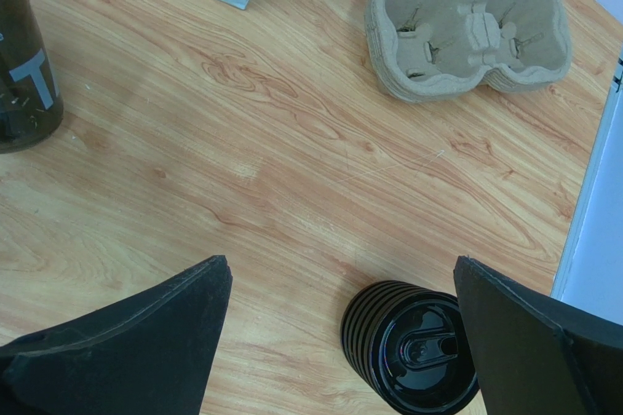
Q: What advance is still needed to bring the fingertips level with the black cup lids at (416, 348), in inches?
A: 1.2
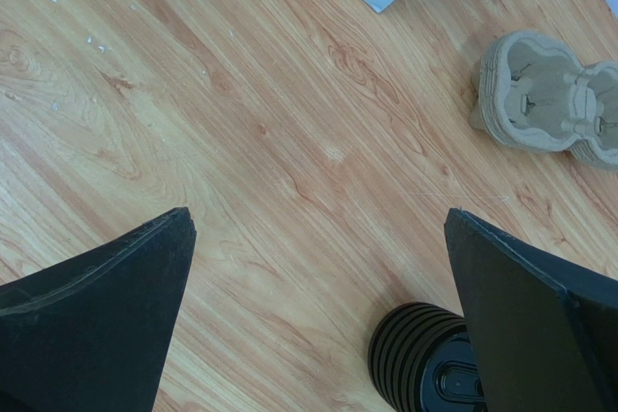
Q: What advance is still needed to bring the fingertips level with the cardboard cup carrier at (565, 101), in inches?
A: 9.1
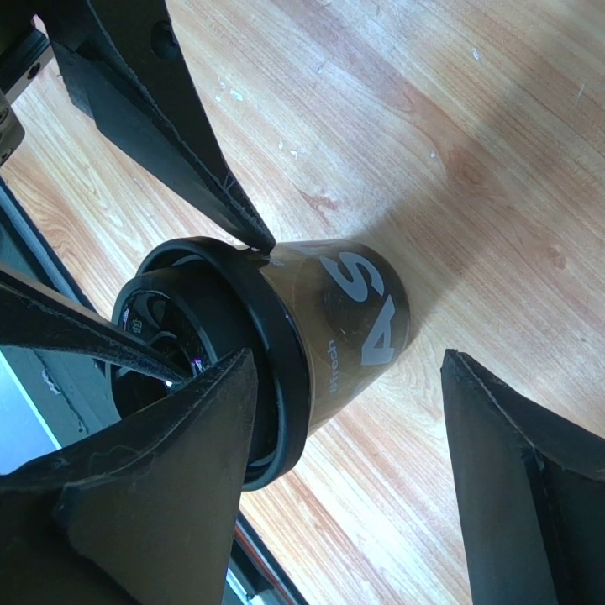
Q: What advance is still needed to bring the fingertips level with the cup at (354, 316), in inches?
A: 1.5
